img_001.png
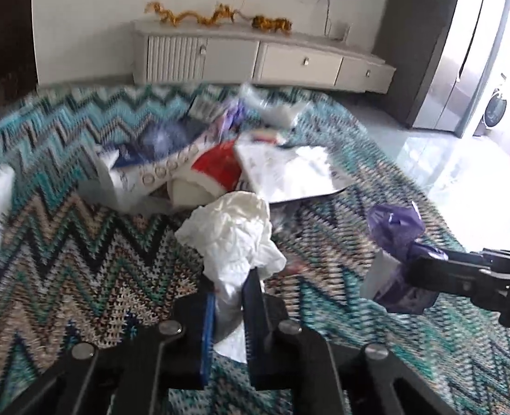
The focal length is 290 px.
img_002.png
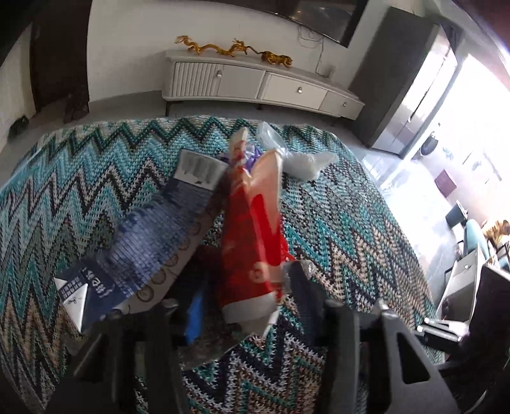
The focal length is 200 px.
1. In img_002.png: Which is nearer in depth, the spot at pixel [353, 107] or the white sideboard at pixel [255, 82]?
Going with the white sideboard at pixel [255, 82].
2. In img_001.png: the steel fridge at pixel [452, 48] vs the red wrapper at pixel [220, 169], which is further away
The steel fridge sits farther back.
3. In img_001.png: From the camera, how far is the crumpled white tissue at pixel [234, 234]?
It's 4.6 inches away.
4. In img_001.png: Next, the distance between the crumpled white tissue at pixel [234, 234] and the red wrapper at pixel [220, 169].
roughly 4.6 inches
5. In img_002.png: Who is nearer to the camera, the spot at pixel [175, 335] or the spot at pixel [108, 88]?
The spot at pixel [175, 335] sits closer.
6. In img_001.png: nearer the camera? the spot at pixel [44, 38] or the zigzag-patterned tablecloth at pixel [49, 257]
The zigzag-patterned tablecloth at pixel [49, 257] is nearer the lens.
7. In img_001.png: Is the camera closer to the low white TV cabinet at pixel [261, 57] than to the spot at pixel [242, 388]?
nope
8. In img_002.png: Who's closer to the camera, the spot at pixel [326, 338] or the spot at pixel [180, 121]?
The spot at pixel [326, 338] is closer to the camera.
